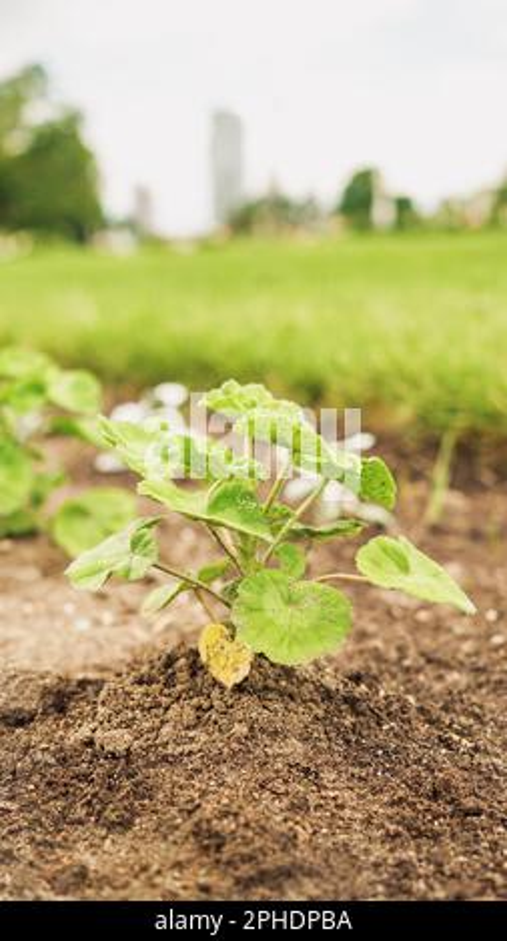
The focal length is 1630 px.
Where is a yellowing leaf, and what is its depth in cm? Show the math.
Location: (225, 655)
Edge pixels: (205, 627), (241, 681)
Span in pixels = sqrt((241 - 205)^2 + (681 - 627)^2) = 65 px
Physical span ≈ 3.7 cm
Distance from the camera = focal length * physical span / span in pixels = 1630 * 3.7 / 65 = 92.8 cm
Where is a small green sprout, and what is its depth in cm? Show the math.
Location: (257, 533)
Edge pixels: (105, 441), (469, 613)
Span in pixels = sqrt((469 - 105)^2 + (613 - 441)^2) = 403 px
Physical span ≈ 22.2 cm
Distance from the camera = focal length * physical span / span in pixels = 1630 * 22.2 / 403 = 89.8 cm
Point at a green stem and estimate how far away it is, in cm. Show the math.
Location: (441, 475)
Edge pixels: (429, 525), (453, 425)
Span in pixels = sqrt((453 - 429)^2 + (525 - 425)^2) = 103 px
Physical span ≈ 8.8 cm
Distance from the camera = focal length * physical span / span in pixels = 1630 * 8.8 / 103 = 139.3 cm
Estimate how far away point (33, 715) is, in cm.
96.6
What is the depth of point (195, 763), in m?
0.888
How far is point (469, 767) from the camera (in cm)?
92.9
